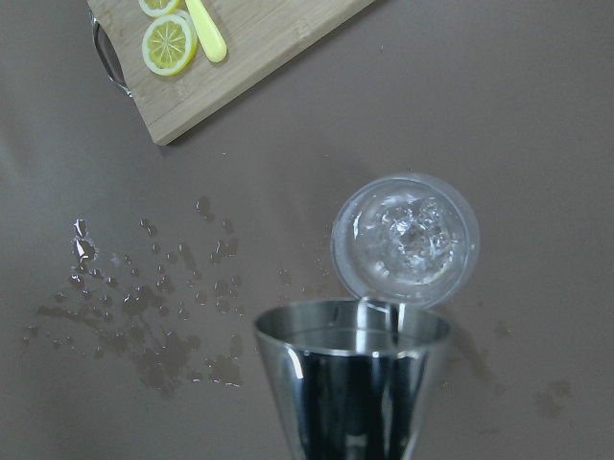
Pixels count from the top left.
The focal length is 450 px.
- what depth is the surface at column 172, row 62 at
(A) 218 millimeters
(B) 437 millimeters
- (B) 437 millimeters
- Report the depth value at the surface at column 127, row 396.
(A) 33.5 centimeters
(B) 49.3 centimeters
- (B) 49.3 centimeters
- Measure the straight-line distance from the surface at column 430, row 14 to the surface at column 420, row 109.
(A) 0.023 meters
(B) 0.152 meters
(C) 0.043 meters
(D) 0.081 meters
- (D) 0.081 meters
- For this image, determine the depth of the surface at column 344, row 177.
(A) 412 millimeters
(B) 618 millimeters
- (A) 412 millimeters
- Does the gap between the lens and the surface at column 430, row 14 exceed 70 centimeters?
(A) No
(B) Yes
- (A) No
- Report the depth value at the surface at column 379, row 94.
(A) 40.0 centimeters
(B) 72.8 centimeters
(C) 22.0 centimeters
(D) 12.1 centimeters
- (A) 40.0 centimeters
